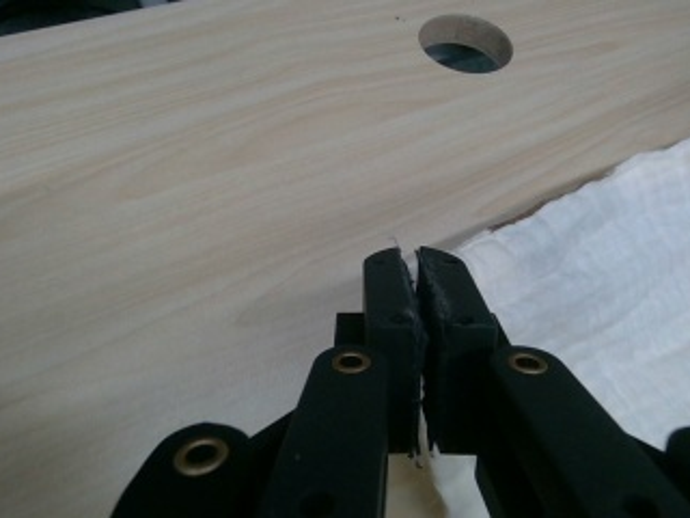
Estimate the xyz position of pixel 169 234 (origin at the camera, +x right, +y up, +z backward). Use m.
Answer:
(-0.064, 0.009, -0.174)

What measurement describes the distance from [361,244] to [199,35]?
141 millimetres

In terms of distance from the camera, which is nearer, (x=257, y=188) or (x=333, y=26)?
(x=257, y=188)

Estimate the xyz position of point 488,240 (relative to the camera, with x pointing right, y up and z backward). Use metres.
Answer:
(0.054, 0.007, -0.175)

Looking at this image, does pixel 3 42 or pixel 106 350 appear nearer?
pixel 106 350

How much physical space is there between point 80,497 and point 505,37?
0.270 meters

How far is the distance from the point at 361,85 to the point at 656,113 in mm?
146

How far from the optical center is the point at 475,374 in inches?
3.08

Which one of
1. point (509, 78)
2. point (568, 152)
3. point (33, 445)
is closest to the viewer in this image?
point (33, 445)

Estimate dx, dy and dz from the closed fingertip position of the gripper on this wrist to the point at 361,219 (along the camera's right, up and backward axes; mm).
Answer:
(-9, 23, -68)

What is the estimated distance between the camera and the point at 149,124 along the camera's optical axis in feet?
0.657

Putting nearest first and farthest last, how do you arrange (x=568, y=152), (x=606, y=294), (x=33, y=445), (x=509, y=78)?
(x=33, y=445) → (x=606, y=294) → (x=568, y=152) → (x=509, y=78)

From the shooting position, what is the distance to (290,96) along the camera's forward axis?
0.699 feet

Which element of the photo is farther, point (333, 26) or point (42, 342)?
point (333, 26)

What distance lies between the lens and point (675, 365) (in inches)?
6.16

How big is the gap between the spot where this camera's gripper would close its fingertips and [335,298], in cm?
5.4

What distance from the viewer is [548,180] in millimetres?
196

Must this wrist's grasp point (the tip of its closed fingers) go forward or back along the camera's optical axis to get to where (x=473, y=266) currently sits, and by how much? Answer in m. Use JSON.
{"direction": "forward", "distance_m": 0.056}

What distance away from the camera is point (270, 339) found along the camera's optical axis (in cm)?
15.5

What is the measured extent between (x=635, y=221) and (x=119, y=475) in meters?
0.204

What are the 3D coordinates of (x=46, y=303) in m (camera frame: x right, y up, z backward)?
(-0.098, -0.015, -0.159)

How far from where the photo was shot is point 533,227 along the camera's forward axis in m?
0.177

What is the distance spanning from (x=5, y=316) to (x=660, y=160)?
25.5cm

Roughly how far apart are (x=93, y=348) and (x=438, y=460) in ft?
0.365

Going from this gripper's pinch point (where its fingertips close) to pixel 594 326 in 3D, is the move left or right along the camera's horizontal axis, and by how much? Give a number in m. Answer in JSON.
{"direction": "right", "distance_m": 0.074}

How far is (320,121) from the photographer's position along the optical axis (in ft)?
0.675

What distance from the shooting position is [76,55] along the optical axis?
0.720 feet
